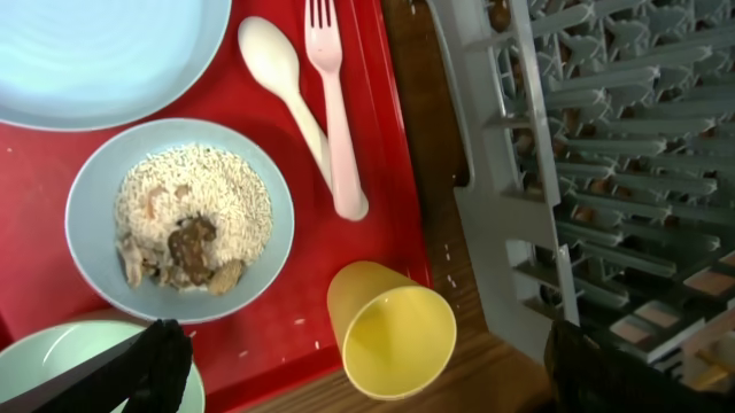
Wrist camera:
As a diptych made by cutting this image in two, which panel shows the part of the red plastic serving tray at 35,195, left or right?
left

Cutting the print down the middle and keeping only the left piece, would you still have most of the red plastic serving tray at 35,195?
yes

